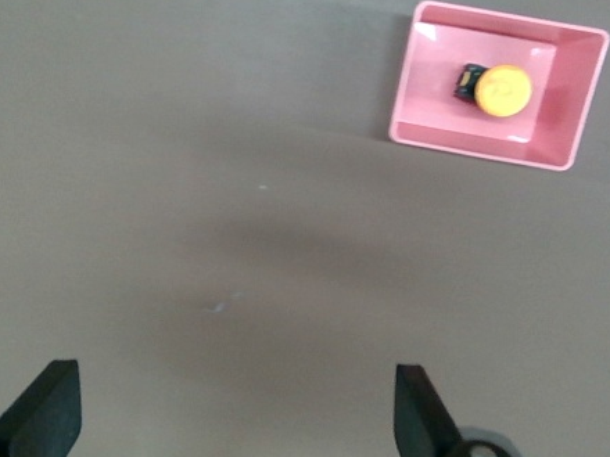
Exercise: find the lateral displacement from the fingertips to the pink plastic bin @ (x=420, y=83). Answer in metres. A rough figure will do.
That's 0.14 m to the right.
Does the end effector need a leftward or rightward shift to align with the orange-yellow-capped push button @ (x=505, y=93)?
Right, that's it.
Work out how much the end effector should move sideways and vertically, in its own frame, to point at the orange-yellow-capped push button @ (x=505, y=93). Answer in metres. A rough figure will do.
Go 0.18 m to the right and 0.10 m up.
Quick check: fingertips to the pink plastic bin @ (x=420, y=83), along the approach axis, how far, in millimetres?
331 mm.
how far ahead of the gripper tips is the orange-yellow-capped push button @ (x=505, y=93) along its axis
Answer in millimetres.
Approx. 247 mm.
